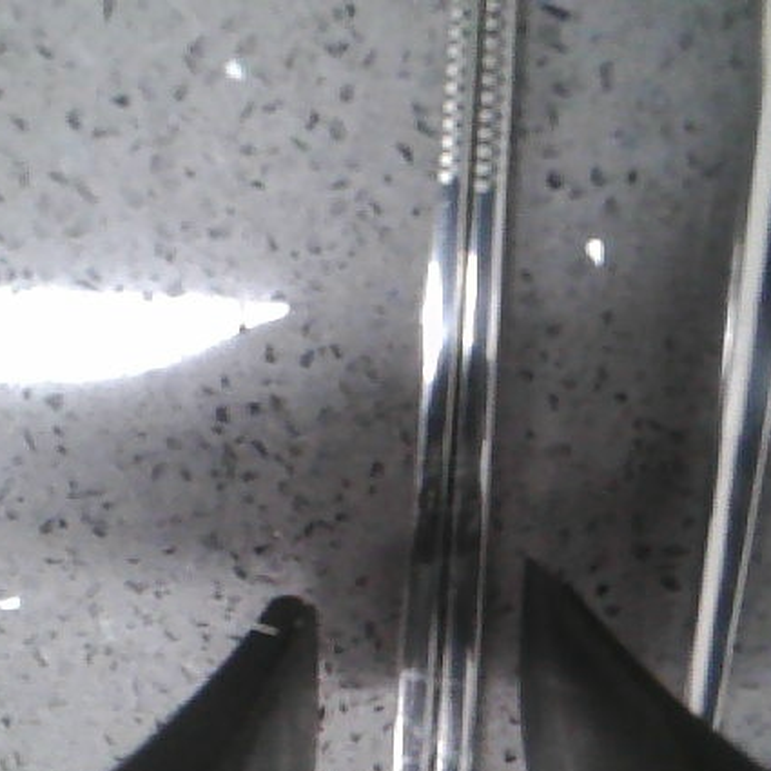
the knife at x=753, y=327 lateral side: Right.
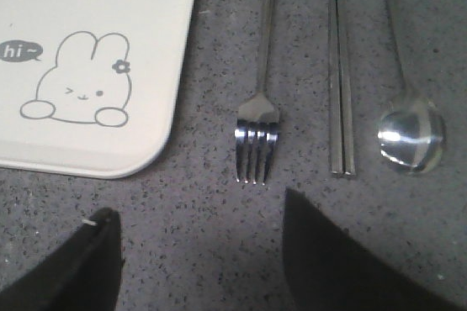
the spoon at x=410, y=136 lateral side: Right.
